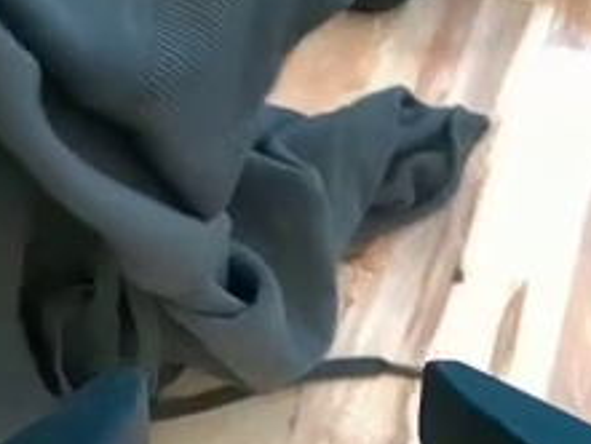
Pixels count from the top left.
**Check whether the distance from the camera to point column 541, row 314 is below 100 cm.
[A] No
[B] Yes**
[B]

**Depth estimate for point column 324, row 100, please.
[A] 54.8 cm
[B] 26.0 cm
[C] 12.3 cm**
[A]

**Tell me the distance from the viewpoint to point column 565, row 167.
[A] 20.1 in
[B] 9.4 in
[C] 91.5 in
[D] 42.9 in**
[A]

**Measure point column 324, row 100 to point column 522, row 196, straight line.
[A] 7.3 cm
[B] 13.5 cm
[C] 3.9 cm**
[B]

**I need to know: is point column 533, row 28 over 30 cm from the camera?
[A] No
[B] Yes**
[B]

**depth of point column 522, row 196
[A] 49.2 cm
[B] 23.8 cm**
[A]

